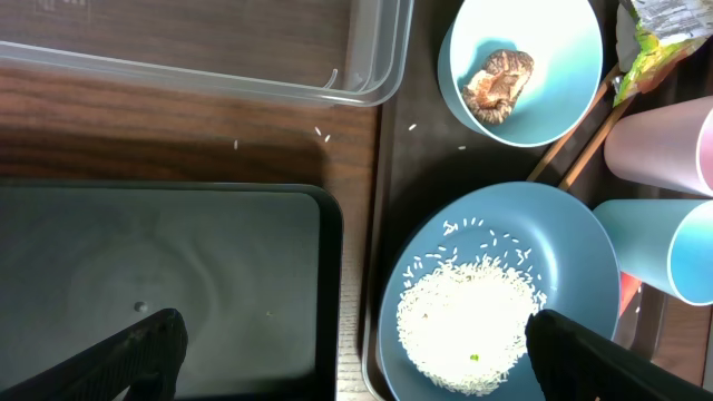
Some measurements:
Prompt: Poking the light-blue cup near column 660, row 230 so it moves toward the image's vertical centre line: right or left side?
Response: right

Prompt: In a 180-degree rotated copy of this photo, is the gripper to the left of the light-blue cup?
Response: no

